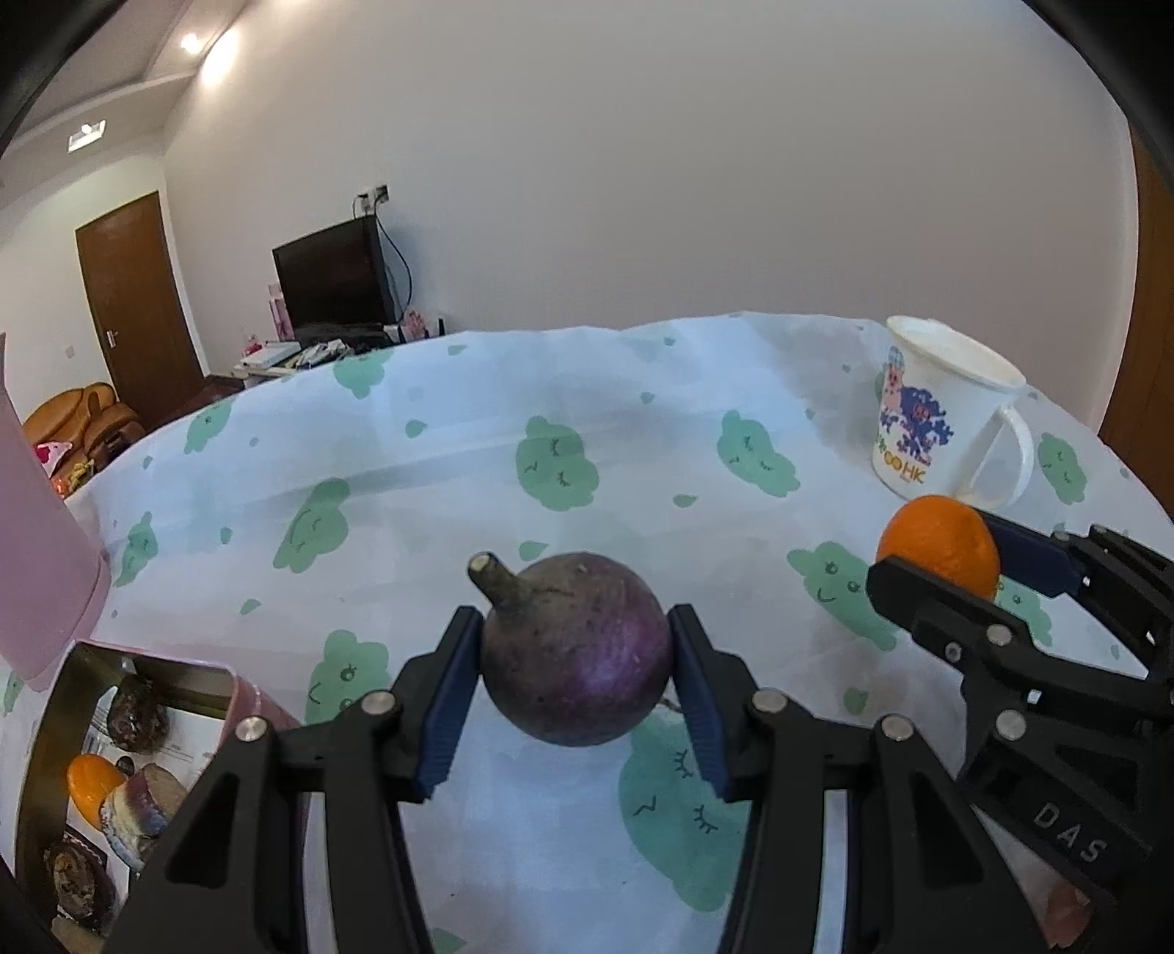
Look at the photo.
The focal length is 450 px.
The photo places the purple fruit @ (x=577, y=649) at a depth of 9.1 centimetres.
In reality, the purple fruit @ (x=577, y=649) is 4.5 centimetres wide.
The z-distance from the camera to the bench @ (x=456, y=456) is 25.3 centimetres.
